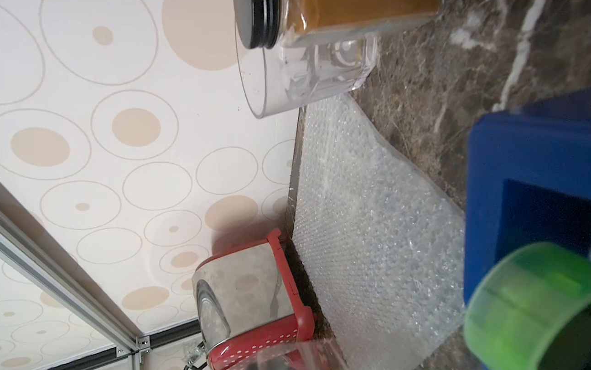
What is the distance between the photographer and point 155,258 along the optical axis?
59.3 cm

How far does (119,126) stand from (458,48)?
36.5 cm

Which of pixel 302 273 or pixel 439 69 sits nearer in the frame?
pixel 439 69

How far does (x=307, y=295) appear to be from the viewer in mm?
544

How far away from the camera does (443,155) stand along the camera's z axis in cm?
19.9

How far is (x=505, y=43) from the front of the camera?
154 mm

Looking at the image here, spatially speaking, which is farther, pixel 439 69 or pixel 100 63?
pixel 100 63

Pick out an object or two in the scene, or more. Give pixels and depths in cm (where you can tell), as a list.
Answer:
- blue tape dispenser (568,152)
- flat bubble wrap sheet (364,237): 31.2 cm

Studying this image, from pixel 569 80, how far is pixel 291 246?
19.01 inches

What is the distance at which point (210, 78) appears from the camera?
0.377m

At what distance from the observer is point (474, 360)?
0.682 ft

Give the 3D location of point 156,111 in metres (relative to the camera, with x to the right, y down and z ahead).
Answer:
(-0.178, -0.086, 0.378)

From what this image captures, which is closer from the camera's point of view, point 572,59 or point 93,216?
point 572,59

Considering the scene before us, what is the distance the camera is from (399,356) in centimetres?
29.4

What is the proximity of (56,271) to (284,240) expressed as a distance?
0.405 meters

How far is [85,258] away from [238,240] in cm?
29.2

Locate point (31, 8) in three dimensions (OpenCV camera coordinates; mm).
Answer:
(-238, -147, 259)

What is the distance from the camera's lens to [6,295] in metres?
0.488
